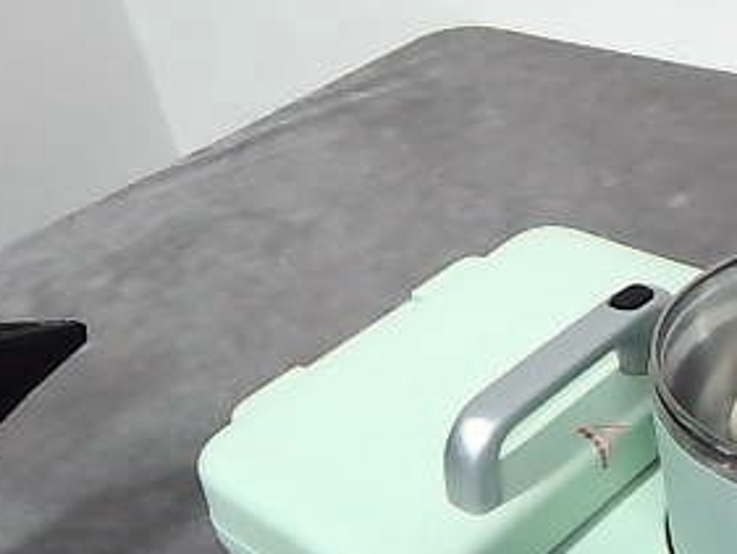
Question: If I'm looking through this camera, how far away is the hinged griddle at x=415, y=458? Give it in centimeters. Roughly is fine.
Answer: 51 centimeters

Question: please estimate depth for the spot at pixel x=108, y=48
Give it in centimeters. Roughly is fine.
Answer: 175 centimeters

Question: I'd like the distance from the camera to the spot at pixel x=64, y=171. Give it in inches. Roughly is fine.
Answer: 69 inches

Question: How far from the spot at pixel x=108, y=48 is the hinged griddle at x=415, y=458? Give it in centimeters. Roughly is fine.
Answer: 135 centimeters

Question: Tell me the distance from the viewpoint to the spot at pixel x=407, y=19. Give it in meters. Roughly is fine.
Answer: 1.29 meters

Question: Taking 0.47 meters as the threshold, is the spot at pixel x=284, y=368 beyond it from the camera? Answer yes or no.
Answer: Yes

